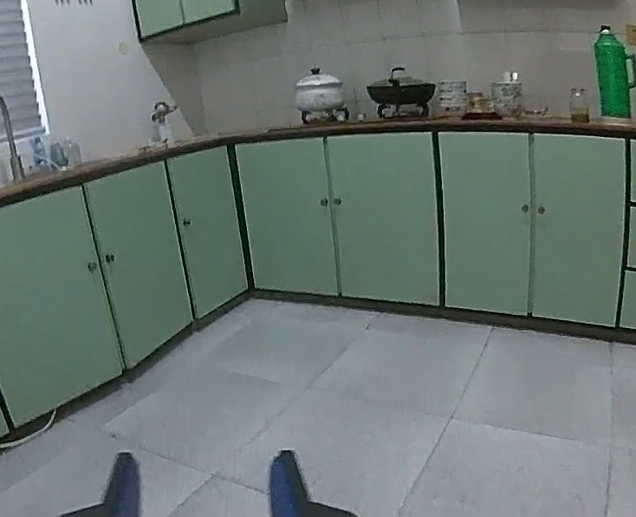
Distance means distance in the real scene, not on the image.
The distance from pixel (496, 37) to pixel (182, 112) is 1.70 m.
Between pixel (76, 109) and pixel (464, 150), the lens is nearest to pixel (464, 150).
By my estimate, pixel (539, 208) is 1.81 m from the camera.
The camera's distance to pixel (182, 112) comes out to 2.82 m.
